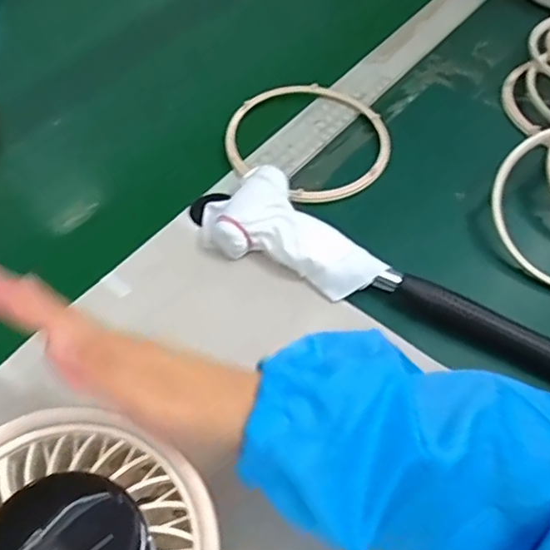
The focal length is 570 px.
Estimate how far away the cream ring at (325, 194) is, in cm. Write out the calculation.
Edge pixels: (223, 142), (391, 142)
Actual span ~ 14.2 cm
Apparent span = 391 - 223 = 168 px
Depth = focal length * actual span / apparent span = 570 * 14.2 / 168 = 48.2 cm
